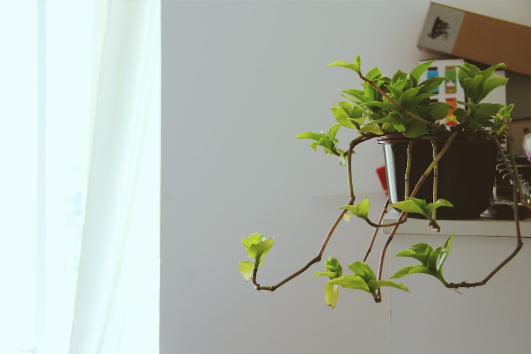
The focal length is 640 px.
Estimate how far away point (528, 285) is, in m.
0.74
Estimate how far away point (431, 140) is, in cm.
75.3
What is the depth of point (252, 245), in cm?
68.3
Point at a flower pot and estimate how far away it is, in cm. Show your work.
Pixel: (453, 173)
Edge pixels: (385, 161), (494, 183)
Size in pixels = √((494 - 385)² + (183 - 161)²) = 111 px
Actual size ≈ 13.5 cm
Depth = focal length · actual size / size in pixels = 640 · 13.5 / 111 = 77.8 cm
